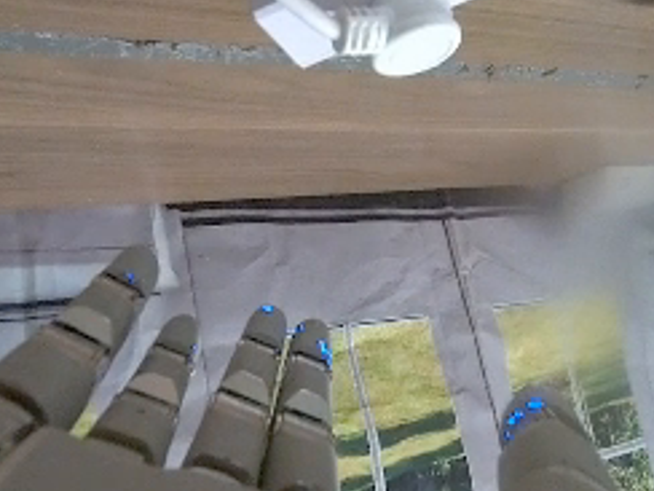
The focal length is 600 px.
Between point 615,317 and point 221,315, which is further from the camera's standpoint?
point 615,317

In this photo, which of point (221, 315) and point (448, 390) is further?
point (448, 390)

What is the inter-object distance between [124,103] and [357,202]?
0.363 meters

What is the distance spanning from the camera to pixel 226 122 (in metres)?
0.426

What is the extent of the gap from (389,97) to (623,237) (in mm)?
610

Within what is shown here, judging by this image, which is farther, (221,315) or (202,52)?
(221,315)

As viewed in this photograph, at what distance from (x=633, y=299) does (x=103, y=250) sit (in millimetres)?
744

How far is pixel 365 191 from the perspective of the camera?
704mm

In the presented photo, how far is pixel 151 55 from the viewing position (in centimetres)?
32.8

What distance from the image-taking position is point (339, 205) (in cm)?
68.3

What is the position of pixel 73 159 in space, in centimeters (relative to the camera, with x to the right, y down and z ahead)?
(-18.1, -5.4, 43.0)

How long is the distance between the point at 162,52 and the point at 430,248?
1.531 ft

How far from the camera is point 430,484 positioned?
0.644m

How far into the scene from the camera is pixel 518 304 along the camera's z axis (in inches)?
30.72

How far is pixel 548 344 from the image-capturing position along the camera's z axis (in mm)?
789

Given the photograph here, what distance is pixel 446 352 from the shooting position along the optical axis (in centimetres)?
70.3

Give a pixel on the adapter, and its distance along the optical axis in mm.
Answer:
[395, 28], 228 mm

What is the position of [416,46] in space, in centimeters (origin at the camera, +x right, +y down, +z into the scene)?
(3.2, -6.5, 23.0)
